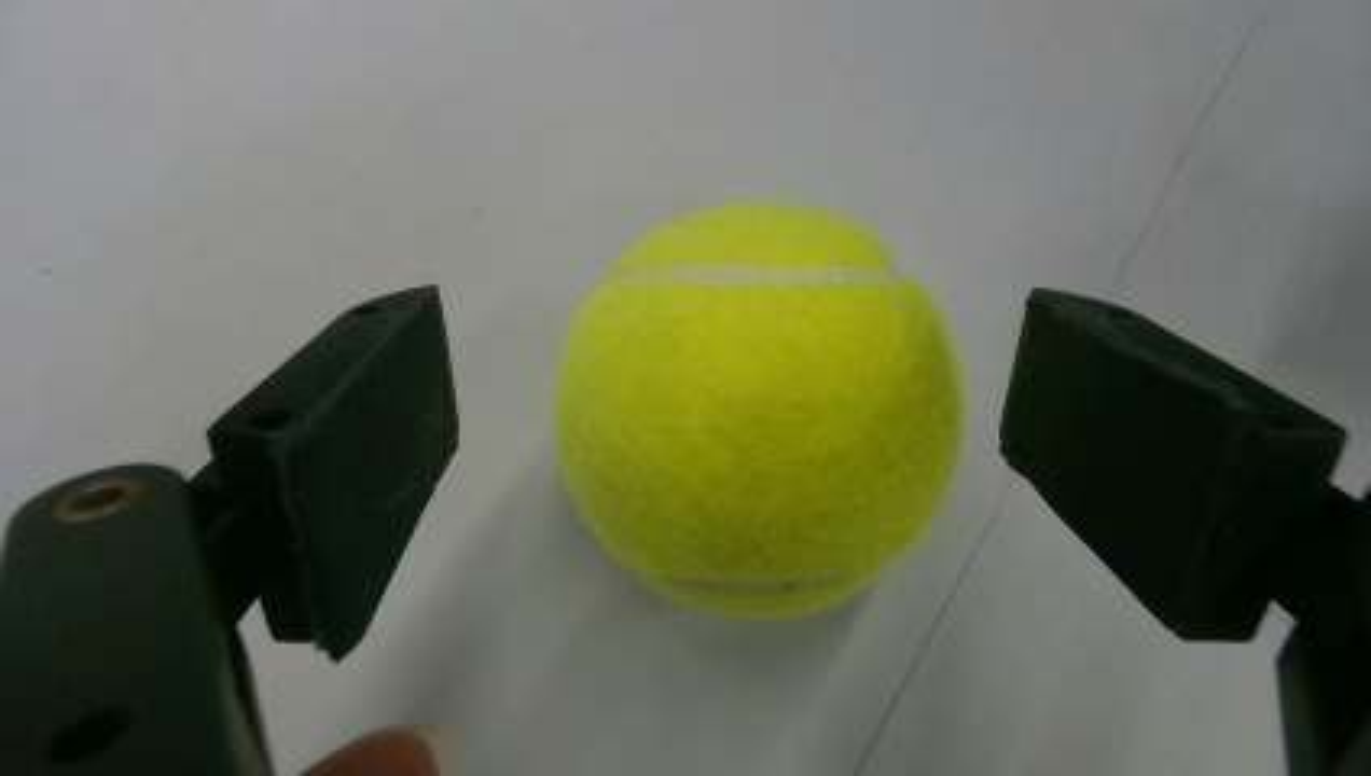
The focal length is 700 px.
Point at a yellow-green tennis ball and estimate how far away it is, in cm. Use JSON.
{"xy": [758, 386], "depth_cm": 8.8}
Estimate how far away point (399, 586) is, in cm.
13.1
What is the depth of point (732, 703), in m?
0.133
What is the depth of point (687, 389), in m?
0.089
